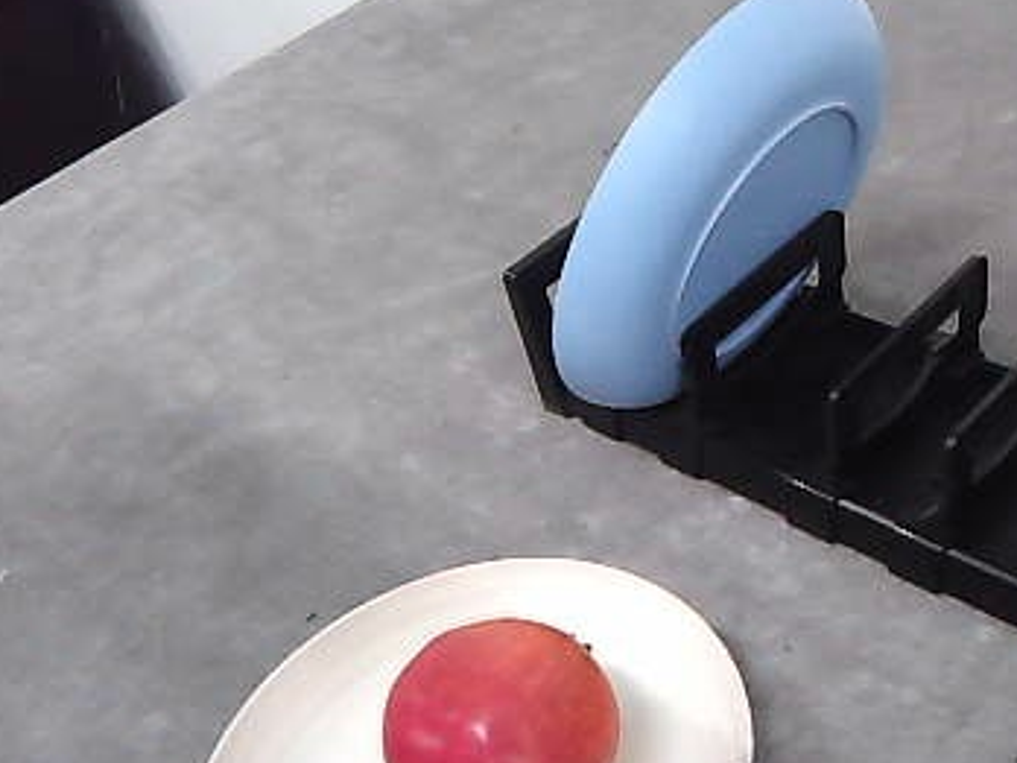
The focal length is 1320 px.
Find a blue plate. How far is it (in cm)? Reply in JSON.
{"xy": [749, 141], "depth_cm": 48.1}
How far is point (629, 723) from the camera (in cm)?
49.6
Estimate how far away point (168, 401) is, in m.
0.690
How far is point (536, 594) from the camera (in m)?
0.532
